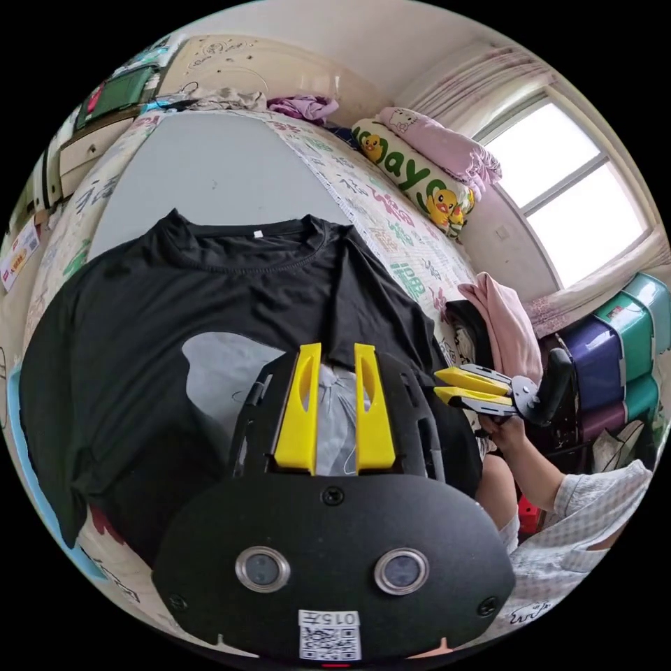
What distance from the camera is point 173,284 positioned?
138 mm

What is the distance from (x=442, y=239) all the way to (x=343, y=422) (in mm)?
1026

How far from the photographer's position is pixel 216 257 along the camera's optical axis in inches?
6.75

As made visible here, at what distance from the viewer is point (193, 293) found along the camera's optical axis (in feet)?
0.484

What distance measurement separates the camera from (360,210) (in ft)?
1.395

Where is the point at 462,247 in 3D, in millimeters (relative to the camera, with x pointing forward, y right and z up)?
(1140, 893, 683)

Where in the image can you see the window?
(579,202)

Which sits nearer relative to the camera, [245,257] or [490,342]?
[245,257]

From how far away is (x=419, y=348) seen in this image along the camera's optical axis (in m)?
0.304

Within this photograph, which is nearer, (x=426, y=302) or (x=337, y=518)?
(x=337, y=518)

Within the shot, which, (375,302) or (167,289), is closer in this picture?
(167,289)

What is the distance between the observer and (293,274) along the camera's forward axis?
0.715 ft

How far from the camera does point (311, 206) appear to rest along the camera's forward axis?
1.030 ft

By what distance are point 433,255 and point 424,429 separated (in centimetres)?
68.0

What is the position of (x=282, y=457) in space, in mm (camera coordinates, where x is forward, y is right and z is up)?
(61, -20, -40)

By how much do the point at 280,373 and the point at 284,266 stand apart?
161 mm

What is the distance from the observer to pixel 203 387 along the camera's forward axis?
0.131 meters

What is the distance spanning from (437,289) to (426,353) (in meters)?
0.260
